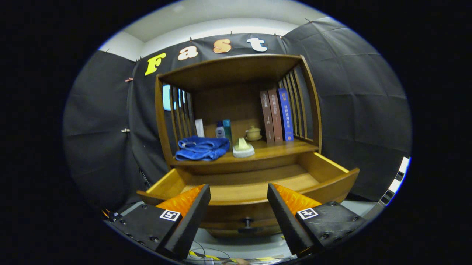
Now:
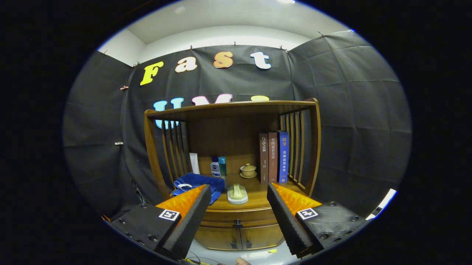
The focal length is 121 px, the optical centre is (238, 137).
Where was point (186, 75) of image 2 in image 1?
[188, 61]
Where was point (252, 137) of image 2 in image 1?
[254, 102]
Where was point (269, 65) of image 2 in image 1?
[265, 48]
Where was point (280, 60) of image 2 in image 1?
[275, 43]
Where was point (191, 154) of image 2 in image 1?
[196, 121]
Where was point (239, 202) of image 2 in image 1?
[245, 154]
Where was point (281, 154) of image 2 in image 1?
[283, 109]
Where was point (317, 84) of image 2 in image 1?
[312, 61]
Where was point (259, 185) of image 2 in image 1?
[265, 144]
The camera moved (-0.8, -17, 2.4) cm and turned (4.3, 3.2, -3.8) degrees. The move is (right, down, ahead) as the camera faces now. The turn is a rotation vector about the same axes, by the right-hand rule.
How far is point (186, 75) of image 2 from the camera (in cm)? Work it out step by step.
In image 1: (188, 61)
Lens distortion: too large to triangulate
Depth by eye: about 94.9 cm
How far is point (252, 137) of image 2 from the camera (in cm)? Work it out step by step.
In image 1: (254, 102)
Lens distortion: too large to triangulate
Depth by eye: about 65.9 cm
